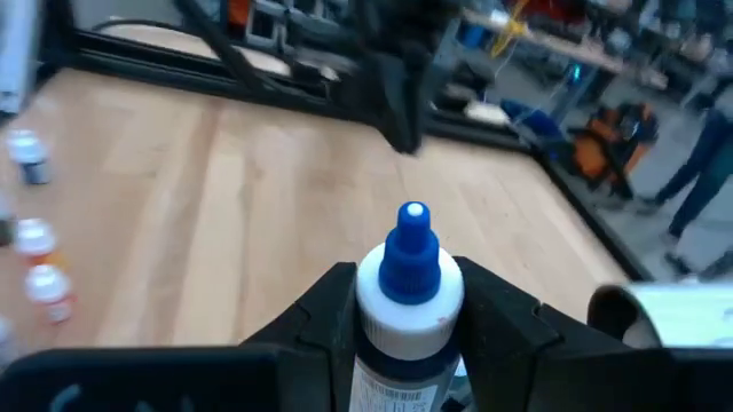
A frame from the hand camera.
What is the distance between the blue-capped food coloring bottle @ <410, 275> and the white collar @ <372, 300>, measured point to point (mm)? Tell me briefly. Roughly 12 mm in a straight line.
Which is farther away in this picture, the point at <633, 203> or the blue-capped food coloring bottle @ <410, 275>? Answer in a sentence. The more distant is the point at <633, 203>.
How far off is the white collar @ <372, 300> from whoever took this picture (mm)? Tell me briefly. Roughly 87 mm from the viewpoint.
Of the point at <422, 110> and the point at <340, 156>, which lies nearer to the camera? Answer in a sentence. The point at <422, 110> sits closer.
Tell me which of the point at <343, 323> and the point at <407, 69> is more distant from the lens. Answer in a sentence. The point at <407, 69> is further away.
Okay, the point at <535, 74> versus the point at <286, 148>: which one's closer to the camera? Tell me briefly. Should be the point at <286, 148>.
